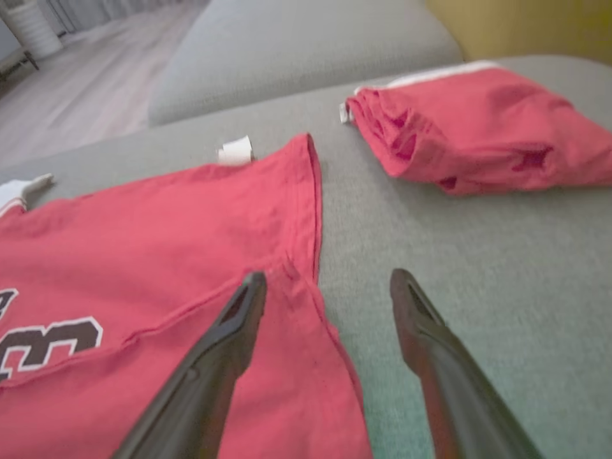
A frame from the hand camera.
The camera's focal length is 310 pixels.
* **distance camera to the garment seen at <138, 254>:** 8 in
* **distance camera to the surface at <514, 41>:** 18 in
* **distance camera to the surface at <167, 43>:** 84 in
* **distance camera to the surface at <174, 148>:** 13 in
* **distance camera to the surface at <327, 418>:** 5 in
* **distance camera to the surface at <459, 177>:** 7 in
